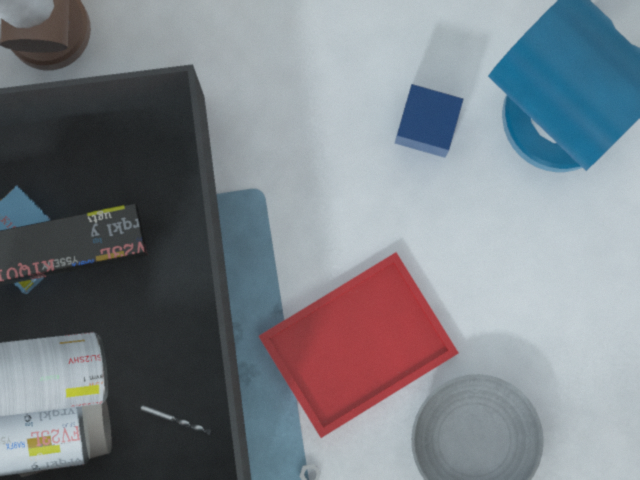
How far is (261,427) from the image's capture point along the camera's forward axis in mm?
1745

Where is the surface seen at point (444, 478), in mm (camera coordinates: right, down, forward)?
(124, 237, 1730)

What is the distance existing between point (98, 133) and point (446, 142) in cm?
35.4

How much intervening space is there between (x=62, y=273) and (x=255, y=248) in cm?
19.6

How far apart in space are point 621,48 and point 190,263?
2.215 feet

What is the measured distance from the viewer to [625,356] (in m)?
1.755

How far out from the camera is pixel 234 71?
178.0 cm

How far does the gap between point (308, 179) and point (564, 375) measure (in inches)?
12.81

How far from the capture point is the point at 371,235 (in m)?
1.765

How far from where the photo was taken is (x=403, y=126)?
172.1 centimetres

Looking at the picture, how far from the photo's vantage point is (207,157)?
5.458ft

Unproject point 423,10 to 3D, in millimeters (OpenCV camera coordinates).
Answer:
(106, -235, 1786)

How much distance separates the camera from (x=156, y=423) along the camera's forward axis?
5.716ft

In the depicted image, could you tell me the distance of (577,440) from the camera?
5.731 feet
